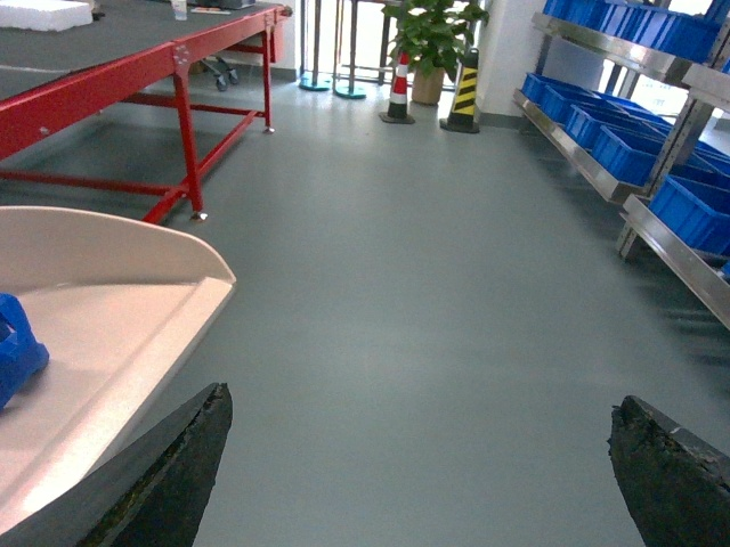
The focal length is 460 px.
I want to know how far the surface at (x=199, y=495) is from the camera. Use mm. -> 89
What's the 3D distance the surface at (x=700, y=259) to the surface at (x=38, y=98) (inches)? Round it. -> 85
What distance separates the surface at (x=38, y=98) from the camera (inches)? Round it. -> 44
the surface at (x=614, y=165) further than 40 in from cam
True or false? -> true
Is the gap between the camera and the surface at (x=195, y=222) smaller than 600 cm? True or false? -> true
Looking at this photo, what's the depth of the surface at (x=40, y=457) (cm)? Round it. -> 20
